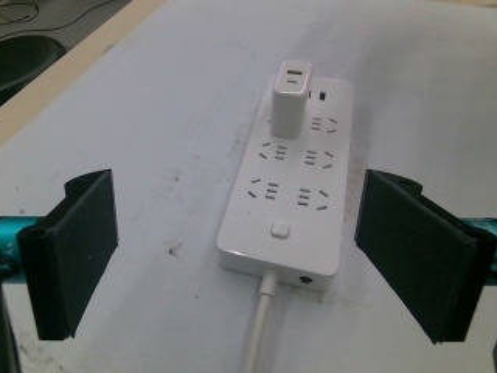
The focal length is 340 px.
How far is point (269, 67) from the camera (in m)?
0.417
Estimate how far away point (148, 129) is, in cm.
37.1
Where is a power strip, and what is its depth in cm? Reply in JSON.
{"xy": [283, 221], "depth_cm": 25.1}
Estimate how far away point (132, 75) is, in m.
0.436
